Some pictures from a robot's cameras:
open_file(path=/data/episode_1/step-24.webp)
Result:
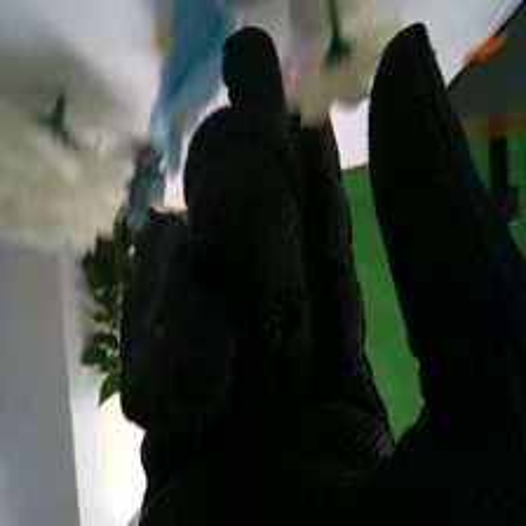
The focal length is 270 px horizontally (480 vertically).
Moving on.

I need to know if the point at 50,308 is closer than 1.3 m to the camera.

no

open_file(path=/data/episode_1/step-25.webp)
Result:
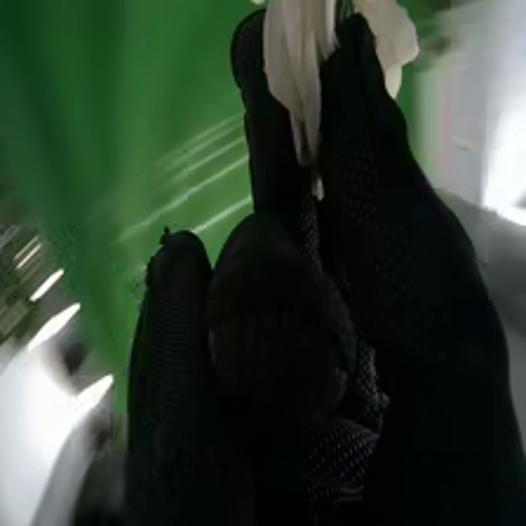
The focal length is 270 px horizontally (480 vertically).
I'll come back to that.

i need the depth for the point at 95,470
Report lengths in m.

about 2.69 m

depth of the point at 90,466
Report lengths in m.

about 2.78 m

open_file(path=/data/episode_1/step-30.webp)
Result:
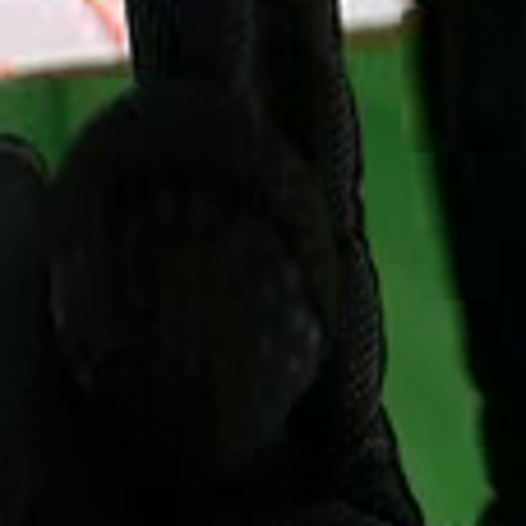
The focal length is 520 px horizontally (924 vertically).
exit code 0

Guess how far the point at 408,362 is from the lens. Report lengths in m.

about 1.18 m

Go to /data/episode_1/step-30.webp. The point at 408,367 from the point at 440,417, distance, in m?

about 0.09 m

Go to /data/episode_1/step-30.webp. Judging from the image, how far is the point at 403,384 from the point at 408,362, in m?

about 0.03 m

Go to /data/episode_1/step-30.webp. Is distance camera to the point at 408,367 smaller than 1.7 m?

yes

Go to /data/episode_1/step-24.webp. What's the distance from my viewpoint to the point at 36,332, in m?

about 2.31 m

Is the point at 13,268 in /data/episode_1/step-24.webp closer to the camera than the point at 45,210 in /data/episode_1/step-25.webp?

no

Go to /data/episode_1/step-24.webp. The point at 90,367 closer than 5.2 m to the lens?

yes

